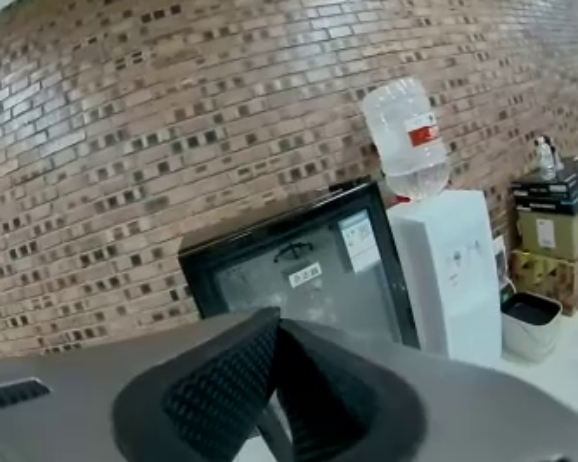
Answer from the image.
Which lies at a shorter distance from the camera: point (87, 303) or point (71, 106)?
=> Point (71, 106), I think.
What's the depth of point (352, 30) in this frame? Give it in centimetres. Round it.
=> Estimated at 97 cm.
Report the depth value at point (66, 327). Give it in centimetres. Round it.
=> 94 cm from the camera.
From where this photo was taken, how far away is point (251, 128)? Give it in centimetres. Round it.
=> Close to 96 cm.
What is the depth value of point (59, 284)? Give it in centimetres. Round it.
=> The camera is 91 cm from point (59, 284).
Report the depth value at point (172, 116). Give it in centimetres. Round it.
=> 89 cm or so.
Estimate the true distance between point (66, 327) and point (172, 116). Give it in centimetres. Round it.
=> Around 104 cm, point to point.
